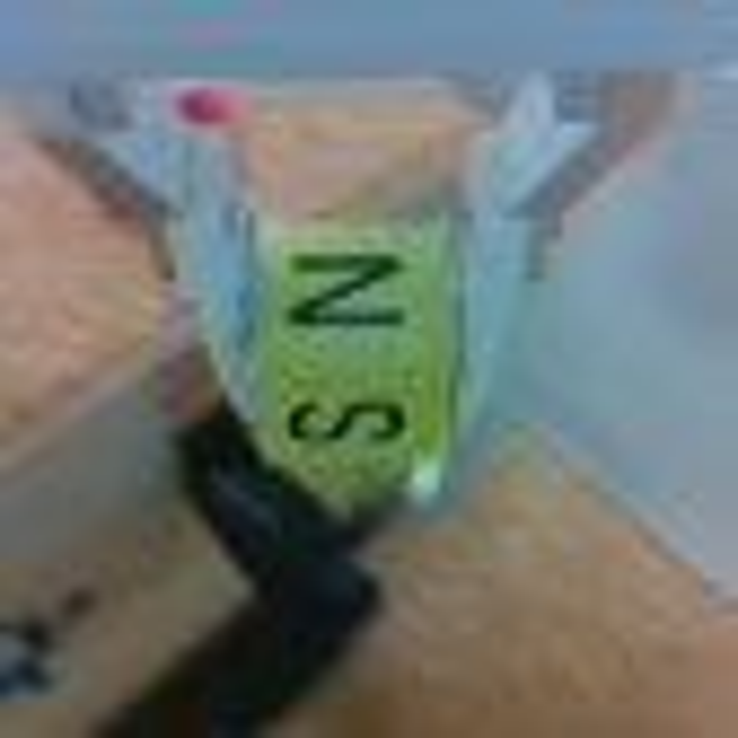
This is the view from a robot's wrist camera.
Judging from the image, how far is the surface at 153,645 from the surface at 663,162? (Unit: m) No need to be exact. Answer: roughly 0.27 m
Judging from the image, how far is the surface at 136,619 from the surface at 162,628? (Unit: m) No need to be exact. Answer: roughly 0.03 m
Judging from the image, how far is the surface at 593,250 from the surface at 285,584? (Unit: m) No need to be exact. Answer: roughly 0.20 m
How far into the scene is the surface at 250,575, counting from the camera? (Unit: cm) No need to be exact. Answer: roughly 28 cm
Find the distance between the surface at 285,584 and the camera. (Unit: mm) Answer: roughly 270 mm
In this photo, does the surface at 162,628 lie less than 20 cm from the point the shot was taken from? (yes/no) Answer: no
